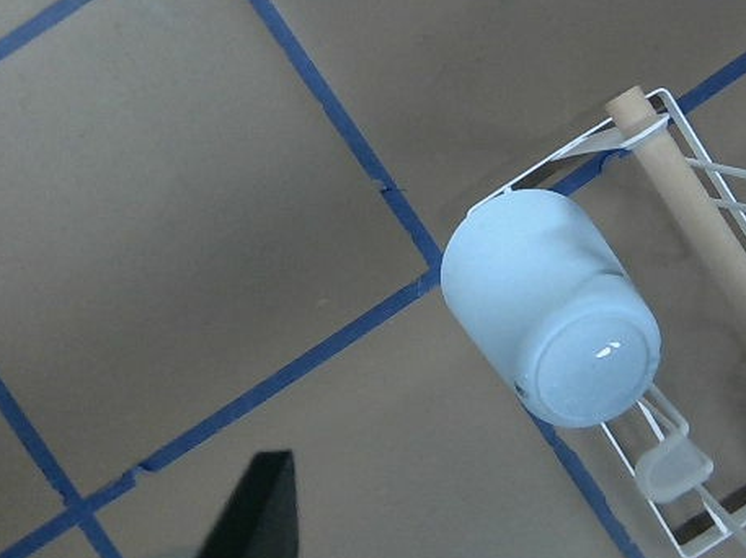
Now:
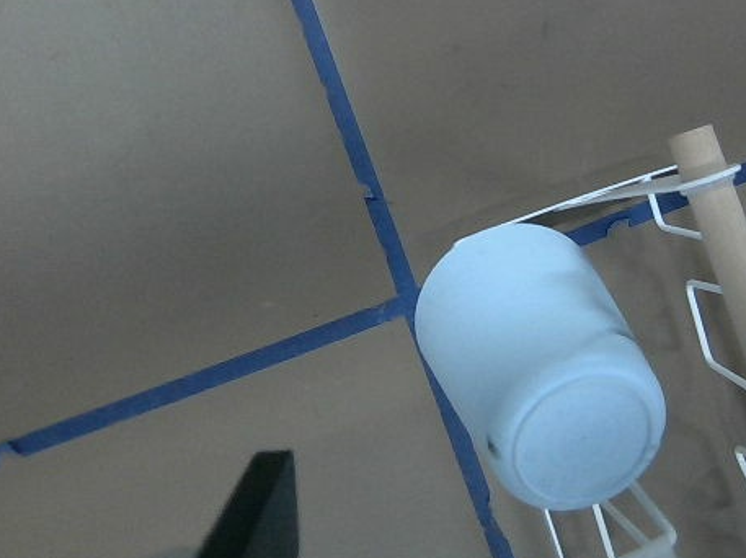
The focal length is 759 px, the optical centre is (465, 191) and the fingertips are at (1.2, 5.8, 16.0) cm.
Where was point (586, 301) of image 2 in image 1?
[574, 250]
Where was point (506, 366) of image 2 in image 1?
[515, 323]
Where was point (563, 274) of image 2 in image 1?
[554, 230]
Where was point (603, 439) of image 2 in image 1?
[609, 363]
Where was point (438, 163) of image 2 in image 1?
[436, 144]
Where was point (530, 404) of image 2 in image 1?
[540, 350]
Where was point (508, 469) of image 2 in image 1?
[536, 403]
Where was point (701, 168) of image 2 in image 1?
[636, 126]
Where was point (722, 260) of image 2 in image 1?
[671, 197]
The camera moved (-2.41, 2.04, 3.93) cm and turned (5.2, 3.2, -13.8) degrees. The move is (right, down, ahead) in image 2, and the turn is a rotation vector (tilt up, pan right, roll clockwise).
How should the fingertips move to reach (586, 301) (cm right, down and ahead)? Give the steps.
Same point in image 1: (574, 250)
Lens distortion: small
Without the rotation = (574, 250) rotated by (-5.2, -3.2, 13.8) degrees = (507, 338)
Parallax in x = 507 - 586 = -79 px
Pixels from centre = 507 - 465 = 42 px
Depth = (focal length * move right - pixels from centre * move ahead) / parallax = (759 * (-2.41) - 42 * 3.93) / (-79) = (-1829.19 - 165.06) / (-79) = -1994.25 / (-79) = 25.2 cm
Right of the camera = (x - centre x) * depth / focal length = (586 - 465) * 25.2 / 759 = 4.0 cm
Down from the camera = (y - centre y) * depth / focal length = (301 - 191) * 25.2 / 759 = 3.7 cm
Offset = (right, down, depth) - fingertips = (4.0, 3.7, 25.2) - (1.2, 5.8, 16.0) = (2.8, -2.1, 9.2) cm
Would closing now pinch that exact spot? no
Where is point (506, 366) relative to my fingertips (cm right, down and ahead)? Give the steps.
Same point in image 1: (515, 323)
Lens distortion: small
Without the rotation = (515, 323) rotated by (-5.2, -3.2, 13.8) degrees = (432, 398)
Parallax in x = 432 - 506 = -74 px
Pixels from centre = 432 - 465 = -33 px
Depth = (focal length * move right - pixels from centre * move ahead) / parallax = (759 * (-2.41) - (-33) * 3.93) / (-74) = (-1829.19 - (-129.69)) / (-74) = -1699.5 / (-74) = 23.0 cm
Right of the camera = (x - centre x) * depth / focal length = (506 - 465) * 23.0 / 759 = 1.2 cm
Down from the camera = (y - centre y) * depth / focal length = (366 - 191) * 23.0 / 759 = 5.3 cm
Offset = (right, down, depth) - fingertips = (1.2, 5.3, 23.0) - (1.2, 5.8, 16.0) = (0.0, -0.5, 7.0) cm
Would closing now pinch that exact spot? no
